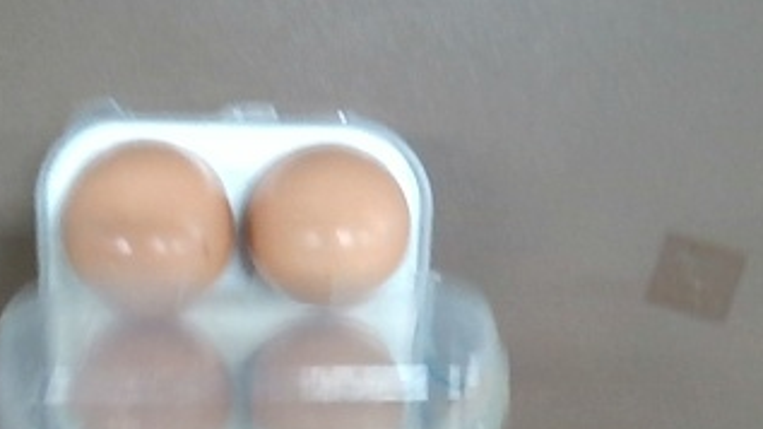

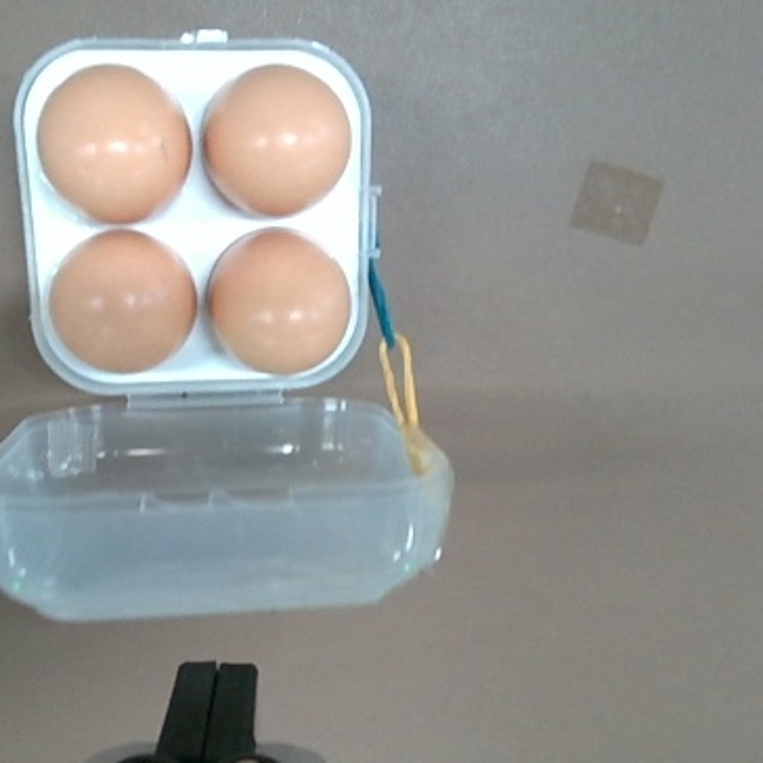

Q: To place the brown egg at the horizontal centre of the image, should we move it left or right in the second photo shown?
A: right
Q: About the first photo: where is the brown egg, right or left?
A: left
